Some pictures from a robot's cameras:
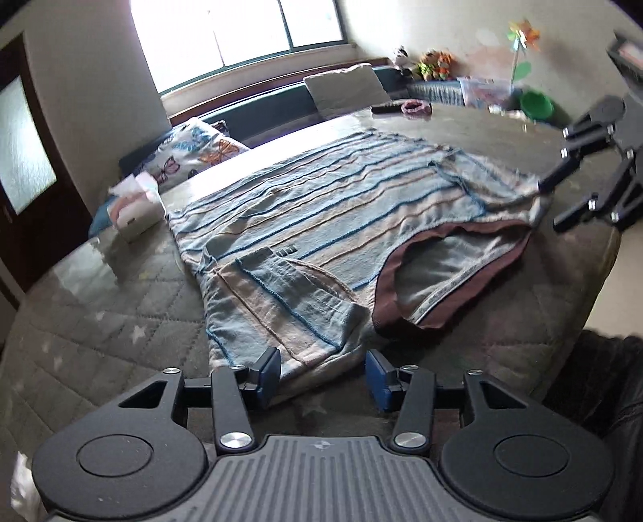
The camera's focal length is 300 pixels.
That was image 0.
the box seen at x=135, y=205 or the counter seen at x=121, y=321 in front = counter
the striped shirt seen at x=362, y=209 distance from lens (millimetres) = 317
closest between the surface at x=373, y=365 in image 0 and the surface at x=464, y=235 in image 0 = surface at x=373, y=365 in image 0
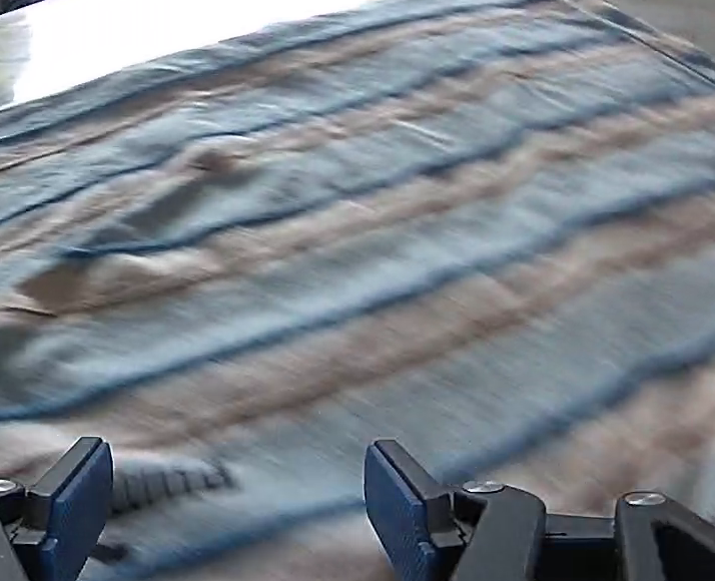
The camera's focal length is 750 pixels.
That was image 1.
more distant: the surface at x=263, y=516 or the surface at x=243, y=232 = surface at x=243, y=232
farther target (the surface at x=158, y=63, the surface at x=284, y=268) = surface at x=158, y=63
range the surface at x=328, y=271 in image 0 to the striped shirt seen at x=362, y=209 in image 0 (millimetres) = 105
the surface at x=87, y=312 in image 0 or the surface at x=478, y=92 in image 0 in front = surface at x=87, y=312 in image 0
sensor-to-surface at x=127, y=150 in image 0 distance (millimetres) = 1494
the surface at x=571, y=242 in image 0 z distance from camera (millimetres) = 214
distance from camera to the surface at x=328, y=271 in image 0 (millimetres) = 248
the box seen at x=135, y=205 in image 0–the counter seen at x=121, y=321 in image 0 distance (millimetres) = 239
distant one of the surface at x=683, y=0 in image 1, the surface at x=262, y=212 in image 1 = surface at x=683, y=0 in image 1
